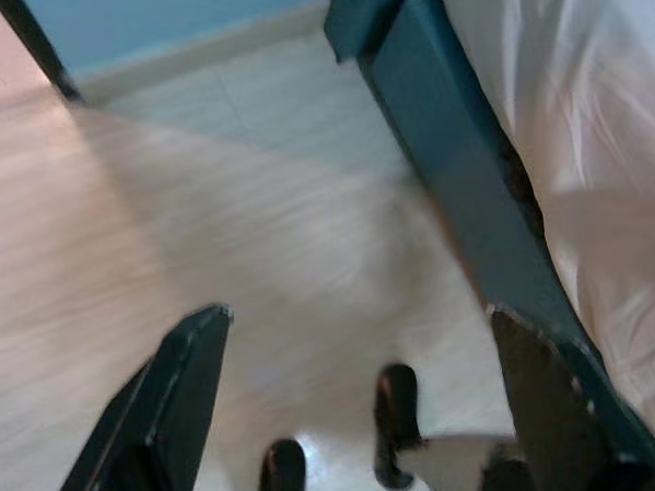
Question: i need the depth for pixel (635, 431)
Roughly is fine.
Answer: It's about 7 cm away.

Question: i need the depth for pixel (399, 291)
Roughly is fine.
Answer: It's about 78 cm away.

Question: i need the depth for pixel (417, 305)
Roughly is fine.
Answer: It's about 77 cm away.

